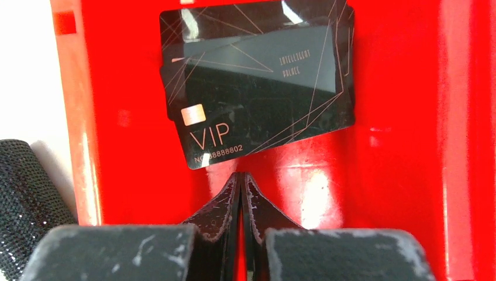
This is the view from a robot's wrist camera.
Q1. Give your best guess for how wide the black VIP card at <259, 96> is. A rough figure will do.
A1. Around 5 centimeters across.

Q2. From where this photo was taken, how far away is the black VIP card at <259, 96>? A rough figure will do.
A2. 12 centimeters from the camera.

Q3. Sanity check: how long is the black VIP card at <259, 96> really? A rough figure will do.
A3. My estimate is 9 centimeters.

